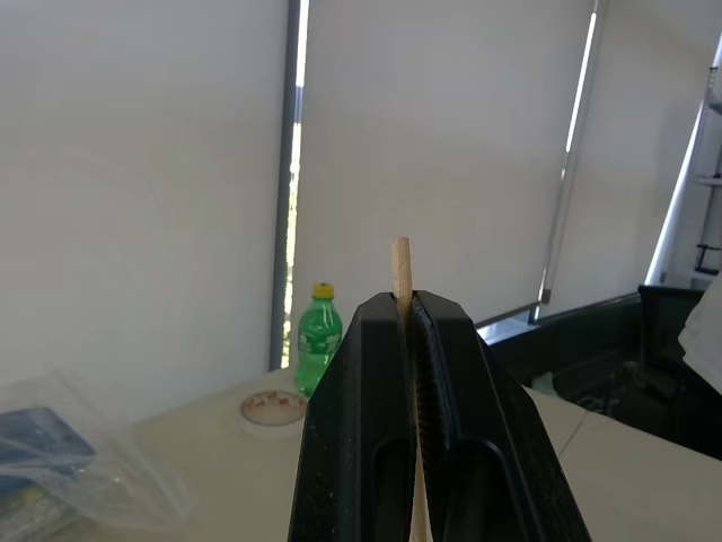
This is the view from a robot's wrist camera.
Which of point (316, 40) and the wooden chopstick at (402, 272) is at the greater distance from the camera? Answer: It would be point (316, 40).
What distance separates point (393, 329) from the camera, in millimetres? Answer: The depth is 75 millimetres.
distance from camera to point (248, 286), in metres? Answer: Its depth is about 0.774 metres.
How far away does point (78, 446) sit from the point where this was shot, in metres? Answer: Its depth is about 0.414 metres.
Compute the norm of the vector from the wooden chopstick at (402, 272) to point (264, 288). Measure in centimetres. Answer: Close to 72.1 centimetres.
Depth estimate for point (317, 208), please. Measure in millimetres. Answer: The camera is 834 millimetres from point (317, 208).
